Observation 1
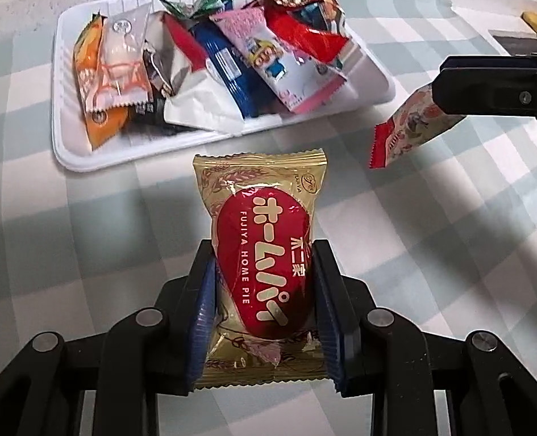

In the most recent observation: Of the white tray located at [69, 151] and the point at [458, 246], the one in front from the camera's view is the white tray located at [69, 151].
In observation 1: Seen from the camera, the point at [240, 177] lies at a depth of 120 mm.
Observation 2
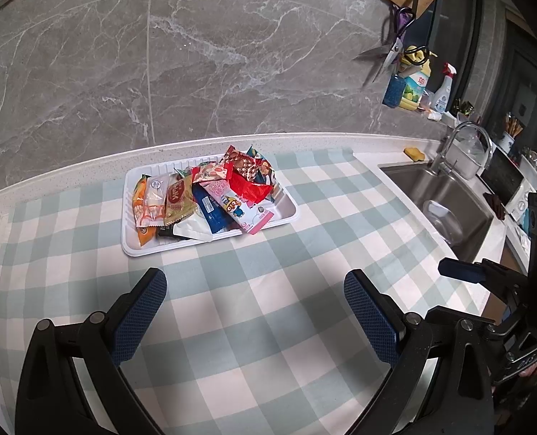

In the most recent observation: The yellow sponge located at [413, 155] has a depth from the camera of 884 mm.
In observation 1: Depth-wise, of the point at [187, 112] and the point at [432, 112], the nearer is the point at [432, 112].
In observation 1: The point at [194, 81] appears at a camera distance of 243 mm.
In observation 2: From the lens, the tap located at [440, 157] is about 908 mm away.
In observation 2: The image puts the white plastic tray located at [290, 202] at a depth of 423 mm.
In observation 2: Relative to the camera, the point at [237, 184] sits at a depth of 388 mm.
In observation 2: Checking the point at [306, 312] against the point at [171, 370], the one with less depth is the point at [171, 370].
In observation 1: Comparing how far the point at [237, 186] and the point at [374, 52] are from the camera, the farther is the point at [374, 52].
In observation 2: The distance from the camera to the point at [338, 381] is 235 mm.
